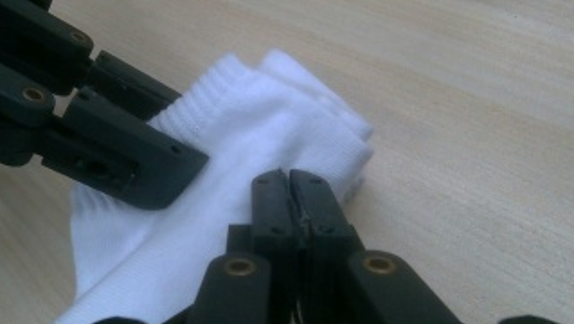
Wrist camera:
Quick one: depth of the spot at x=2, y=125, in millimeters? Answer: The spot at x=2, y=125 sits 93 millimeters from the camera.
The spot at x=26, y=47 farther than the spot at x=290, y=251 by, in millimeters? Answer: The depth of the spot at x=26, y=47 exceeds that of the spot at x=290, y=251 by 43 millimeters.
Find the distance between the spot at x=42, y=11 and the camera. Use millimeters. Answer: The spot at x=42, y=11 has a depth from the camera of 116 millimeters.
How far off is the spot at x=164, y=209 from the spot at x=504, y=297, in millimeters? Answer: In the real scene, the spot at x=504, y=297 and the spot at x=164, y=209 are separated by 101 millimeters, point to point.
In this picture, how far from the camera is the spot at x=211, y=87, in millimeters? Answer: The spot at x=211, y=87 has a depth from the camera of 100 millimeters.
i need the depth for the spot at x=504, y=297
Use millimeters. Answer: The spot at x=504, y=297 sits 118 millimeters from the camera.
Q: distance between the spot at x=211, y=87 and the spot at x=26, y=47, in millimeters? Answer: The actual distance between the spot at x=211, y=87 and the spot at x=26, y=47 is close to 67 millimeters.
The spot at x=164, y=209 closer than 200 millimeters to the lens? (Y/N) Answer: Y.
